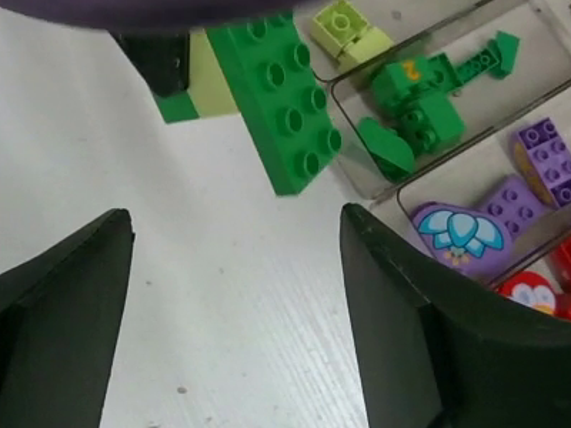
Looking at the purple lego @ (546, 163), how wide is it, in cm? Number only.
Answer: 3.7
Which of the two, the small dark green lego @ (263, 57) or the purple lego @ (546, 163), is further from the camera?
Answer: purple lego
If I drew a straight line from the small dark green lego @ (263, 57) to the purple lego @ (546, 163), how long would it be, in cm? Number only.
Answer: 31.0
